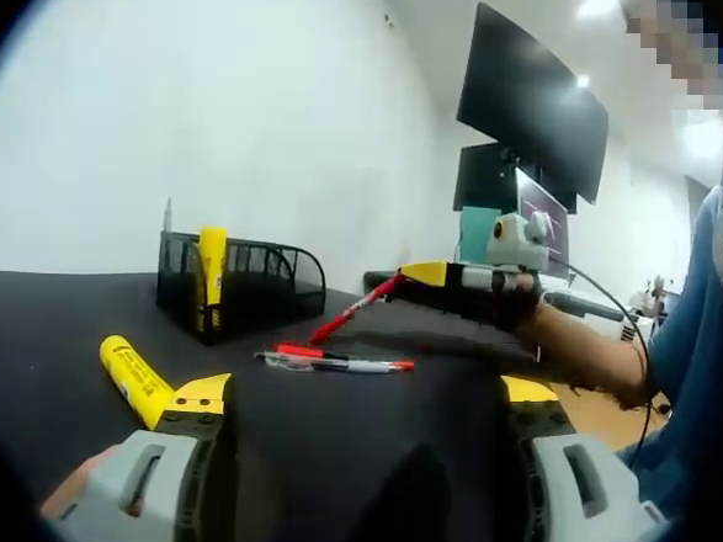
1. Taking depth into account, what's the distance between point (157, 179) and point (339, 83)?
Roughly 76.8 centimetres.
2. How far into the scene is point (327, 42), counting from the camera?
Roughly 69.4 centimetres.
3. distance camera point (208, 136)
Roughly 46.8 centimetres.
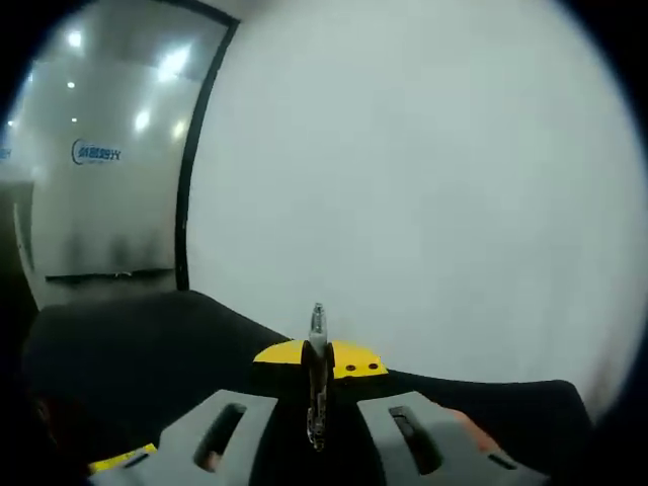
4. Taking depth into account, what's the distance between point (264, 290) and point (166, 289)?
Roughly 56.1 centimetres.
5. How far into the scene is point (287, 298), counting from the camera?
Roughly 45.8 centimetres.
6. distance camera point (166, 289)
Roughly 70.8 centimetres.
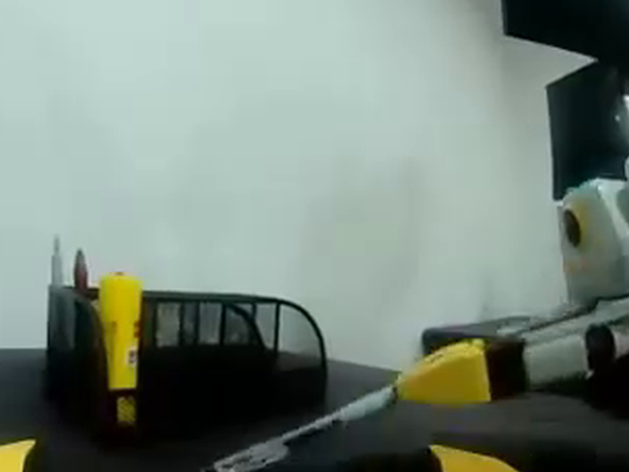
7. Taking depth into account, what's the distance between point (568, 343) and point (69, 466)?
Roughly 26.7 centimetres.
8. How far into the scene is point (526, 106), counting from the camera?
Roughly 200.0 centimetres.
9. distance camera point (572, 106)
Roughly 101.4 centimetres.
